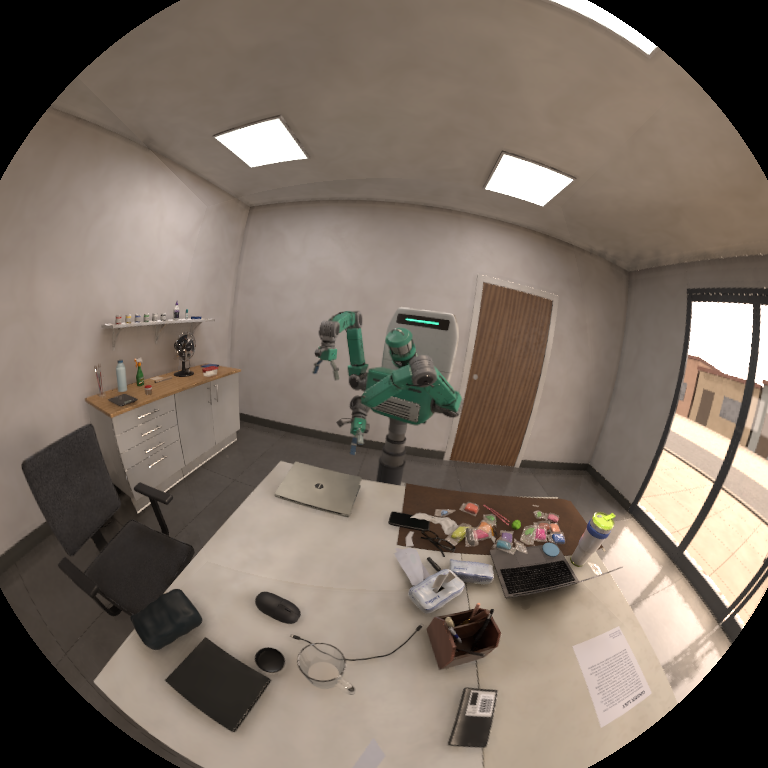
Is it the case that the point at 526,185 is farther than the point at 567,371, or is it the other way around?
the point at 567,371

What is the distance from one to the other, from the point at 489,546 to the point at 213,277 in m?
3.236

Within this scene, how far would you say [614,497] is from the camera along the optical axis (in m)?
2.067

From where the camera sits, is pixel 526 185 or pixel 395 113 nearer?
pixel 395 113

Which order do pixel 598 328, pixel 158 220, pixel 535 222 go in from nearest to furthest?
pixel 158 220 → pixel 535 222 → pixel 598 328

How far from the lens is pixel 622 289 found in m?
2.217

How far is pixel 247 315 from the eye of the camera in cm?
279.3

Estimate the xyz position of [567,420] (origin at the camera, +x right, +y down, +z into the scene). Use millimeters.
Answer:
(2271, 452, 2672)

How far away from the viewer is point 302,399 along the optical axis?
2946mm

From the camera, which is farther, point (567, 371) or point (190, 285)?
point (567, 371)

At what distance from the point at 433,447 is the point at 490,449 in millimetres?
687

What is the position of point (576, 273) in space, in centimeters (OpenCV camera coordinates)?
(224.3, -128.8, 228.6)

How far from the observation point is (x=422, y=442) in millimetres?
2910

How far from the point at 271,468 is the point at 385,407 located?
152.6cm

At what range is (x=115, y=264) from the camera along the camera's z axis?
1.057 meters

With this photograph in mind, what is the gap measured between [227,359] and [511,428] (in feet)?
11.616

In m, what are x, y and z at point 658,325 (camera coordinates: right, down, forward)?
(3.067, -0.654, 1.712)

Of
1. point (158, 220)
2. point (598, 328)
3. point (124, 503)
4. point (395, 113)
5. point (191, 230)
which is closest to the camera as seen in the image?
point (395, 113)

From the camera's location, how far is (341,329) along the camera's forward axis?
1.191 m

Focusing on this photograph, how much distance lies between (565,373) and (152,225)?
4410mm

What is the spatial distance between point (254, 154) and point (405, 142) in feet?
3.980

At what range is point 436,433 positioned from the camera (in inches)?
113.00

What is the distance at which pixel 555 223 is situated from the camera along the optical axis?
1.909 m
